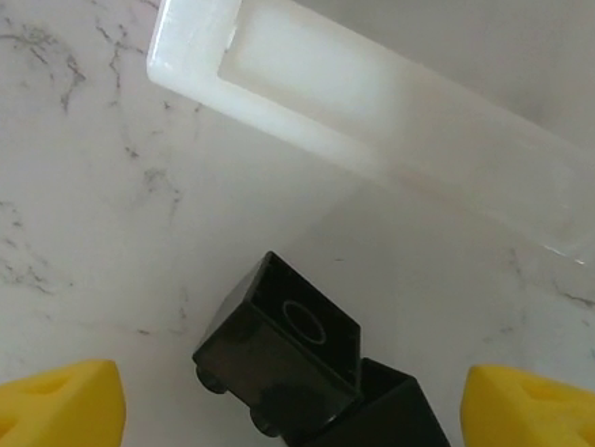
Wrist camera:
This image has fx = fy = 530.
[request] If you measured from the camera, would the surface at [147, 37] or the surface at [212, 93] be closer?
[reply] the surface at [212, 93]
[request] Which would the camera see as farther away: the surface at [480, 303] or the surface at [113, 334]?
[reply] the surface at [480, 303]
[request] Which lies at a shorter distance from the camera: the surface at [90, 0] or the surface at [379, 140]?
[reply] the surface at [379, 140]
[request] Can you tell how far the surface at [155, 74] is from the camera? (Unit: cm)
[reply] approximately 11.5 centimetres
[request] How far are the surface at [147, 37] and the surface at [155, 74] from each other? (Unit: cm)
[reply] approximately 3.6 centimetres
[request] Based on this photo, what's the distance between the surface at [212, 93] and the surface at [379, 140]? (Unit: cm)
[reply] approximately 3.8 centimetres
